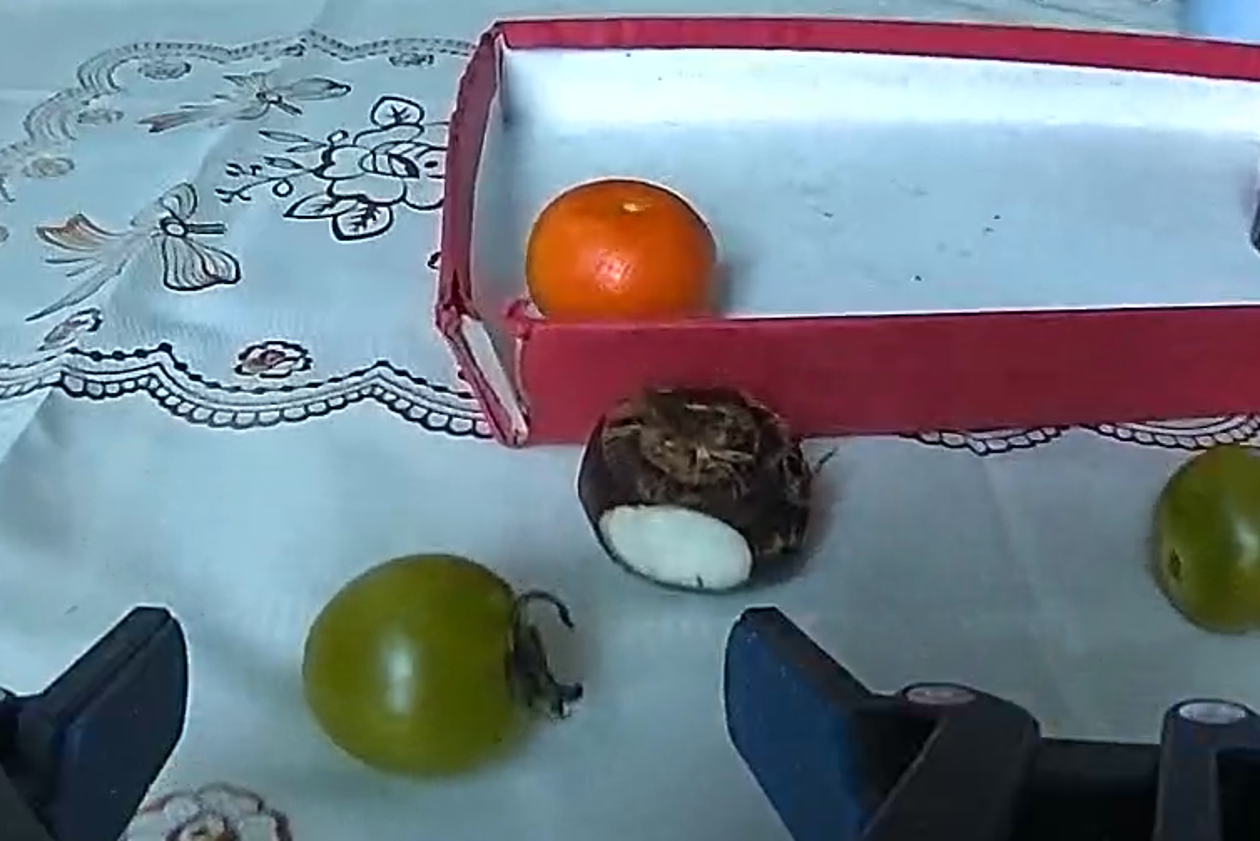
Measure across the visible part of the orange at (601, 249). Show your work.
True span ≈ 4.2 cm
Opposite edges: (527, 249), (714, 249)
Apparent span = 714 - 527 = 187 px
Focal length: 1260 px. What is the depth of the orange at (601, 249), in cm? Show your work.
Distance from the camera = focal length * true span / apparent span = 1260 * 4.2 / 187 = 28.3 cm
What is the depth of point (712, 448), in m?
0.223
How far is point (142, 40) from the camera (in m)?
0.534
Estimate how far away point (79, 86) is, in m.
0.486
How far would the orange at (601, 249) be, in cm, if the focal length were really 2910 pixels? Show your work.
Distance from the camera = focal length * true span / apparent span = 2910 * 4.2 / 187 = 65.4 cm
